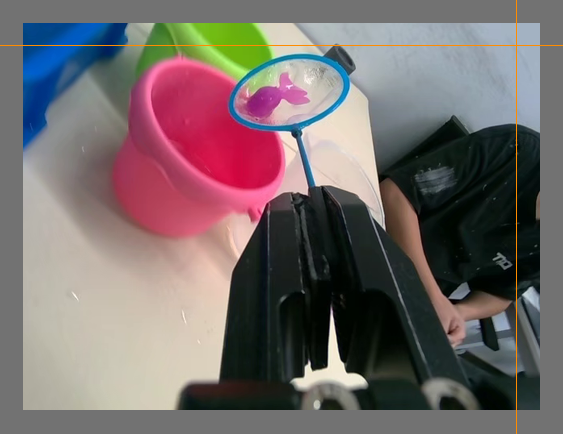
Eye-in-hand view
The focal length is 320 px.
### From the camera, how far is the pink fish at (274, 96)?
0.201 metres

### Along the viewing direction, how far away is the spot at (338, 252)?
0.066 metres

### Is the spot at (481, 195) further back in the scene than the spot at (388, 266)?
yep

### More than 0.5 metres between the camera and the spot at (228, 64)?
nope

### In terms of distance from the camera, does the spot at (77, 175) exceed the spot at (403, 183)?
nope

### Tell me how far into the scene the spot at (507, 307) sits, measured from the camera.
0.869 metres

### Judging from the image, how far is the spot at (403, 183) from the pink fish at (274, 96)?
0.646 metres

